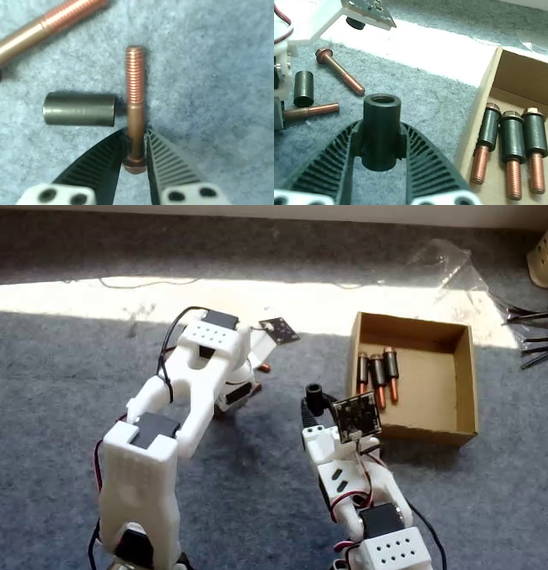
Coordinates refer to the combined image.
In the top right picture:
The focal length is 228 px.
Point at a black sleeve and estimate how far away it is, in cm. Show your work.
Location: (381, 114)
Opposite edges: (380, 171), (386, 94)
Size in pixels = sqrt((386 - 380)^2 + (171 - 94)^2) = 77 px
Real size ≈ 4.1 cm
Distance from the camera = focal length * real size / size in pixels = 228 * 4.1 / 77 = 12.1 cm
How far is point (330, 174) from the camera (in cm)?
8.3
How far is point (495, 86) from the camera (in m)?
0.253
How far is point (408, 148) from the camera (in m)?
0.104
